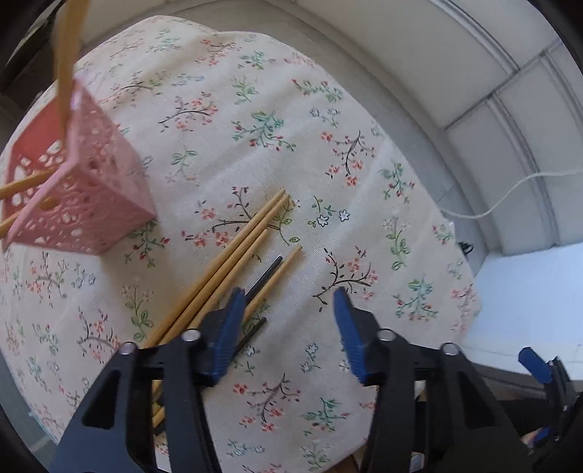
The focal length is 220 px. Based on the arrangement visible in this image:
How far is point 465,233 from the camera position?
53.2 cm

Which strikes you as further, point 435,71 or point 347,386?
point 435,71

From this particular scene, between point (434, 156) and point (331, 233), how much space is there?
2.035 feet

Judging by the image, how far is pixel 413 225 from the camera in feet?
0.60

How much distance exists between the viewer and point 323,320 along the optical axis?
0.16 metres

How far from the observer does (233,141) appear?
16.7cm

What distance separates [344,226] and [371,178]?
0.05 m

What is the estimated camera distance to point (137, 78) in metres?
0.15

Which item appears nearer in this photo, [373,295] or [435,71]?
[373,295]

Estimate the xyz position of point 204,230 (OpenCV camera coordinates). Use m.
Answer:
(-0.062, -0.005, 0.151)

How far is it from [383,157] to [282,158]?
0.317 ft

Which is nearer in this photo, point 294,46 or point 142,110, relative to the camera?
point 142,110

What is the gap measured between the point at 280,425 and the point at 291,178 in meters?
0.20

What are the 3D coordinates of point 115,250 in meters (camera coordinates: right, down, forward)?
(-0.138, 0.010, 0.136)

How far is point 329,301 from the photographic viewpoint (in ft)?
0.53

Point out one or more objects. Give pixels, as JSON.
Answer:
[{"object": "pink perforated holder", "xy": [84, 189]}]

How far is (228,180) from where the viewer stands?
0.16m

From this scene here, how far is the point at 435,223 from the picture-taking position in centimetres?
19.0
